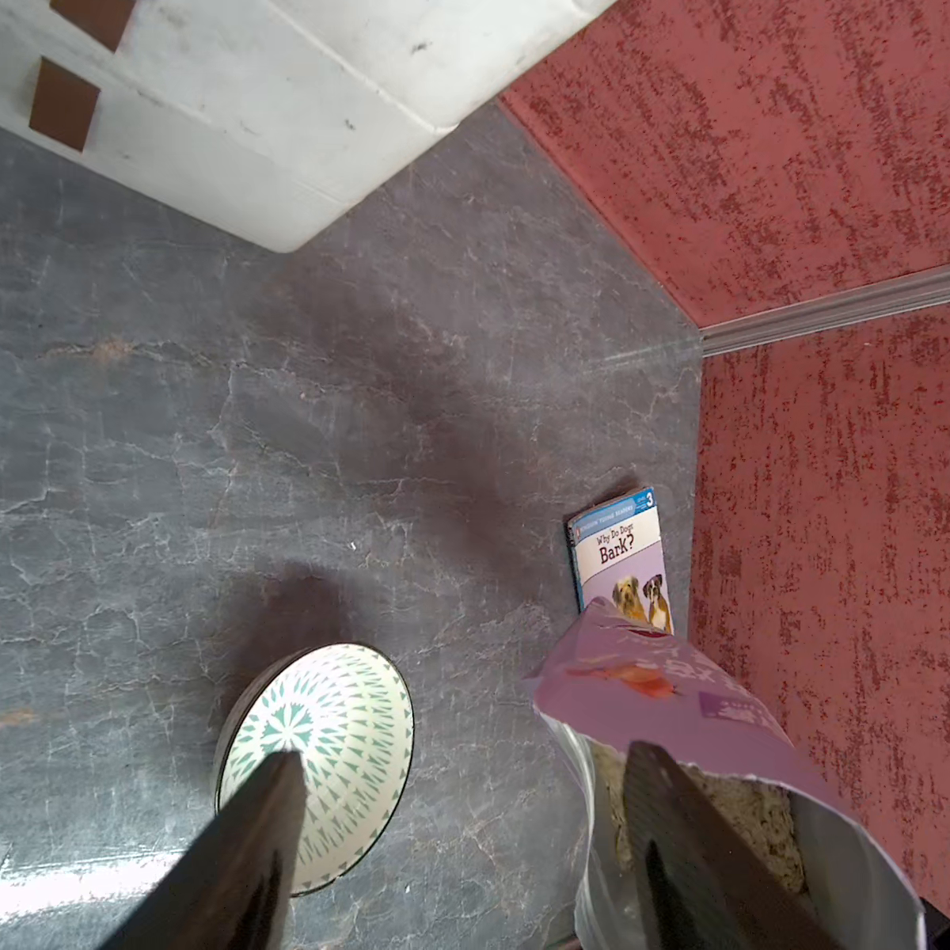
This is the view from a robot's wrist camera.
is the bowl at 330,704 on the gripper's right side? no
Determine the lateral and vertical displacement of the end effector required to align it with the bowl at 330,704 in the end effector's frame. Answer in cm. 8.3 left; 18.5 down
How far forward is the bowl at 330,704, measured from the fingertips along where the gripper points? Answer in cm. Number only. 17.5
